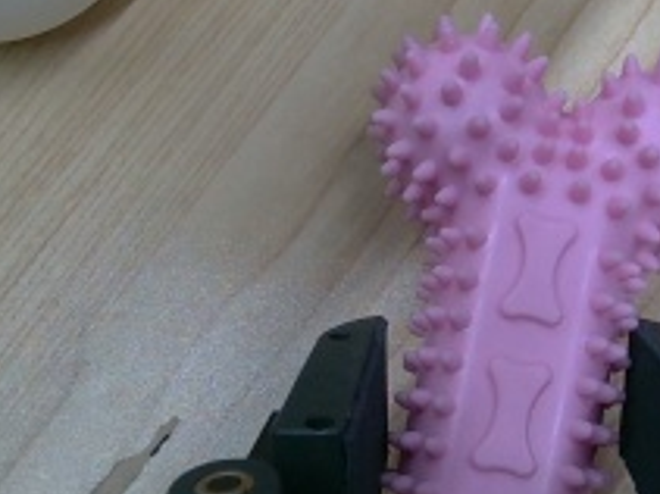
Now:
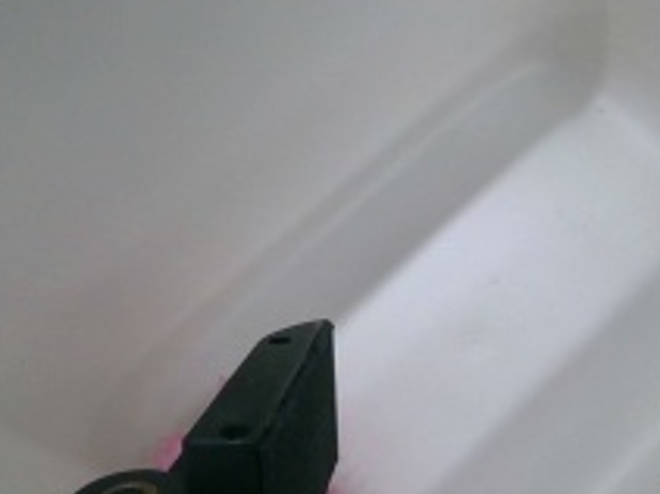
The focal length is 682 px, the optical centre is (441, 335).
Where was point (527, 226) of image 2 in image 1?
out of view
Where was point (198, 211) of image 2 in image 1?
out of view
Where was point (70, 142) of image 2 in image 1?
out of view
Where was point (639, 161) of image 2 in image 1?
out of view
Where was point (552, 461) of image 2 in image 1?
out of view
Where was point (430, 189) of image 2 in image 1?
out of view
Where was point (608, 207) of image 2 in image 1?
out of view
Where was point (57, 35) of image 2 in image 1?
out of view
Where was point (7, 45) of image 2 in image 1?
out of view
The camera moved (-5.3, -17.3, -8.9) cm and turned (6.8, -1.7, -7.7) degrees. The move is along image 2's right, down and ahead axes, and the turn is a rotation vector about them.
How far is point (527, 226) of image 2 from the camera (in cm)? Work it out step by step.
Same point in image 1: out of view, so can't triangulate
Depth ~ 27.1 cm
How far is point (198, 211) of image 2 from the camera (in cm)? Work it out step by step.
Same point in image 1: out of view, so can't triangulate
Depth ~ 22.0 cm
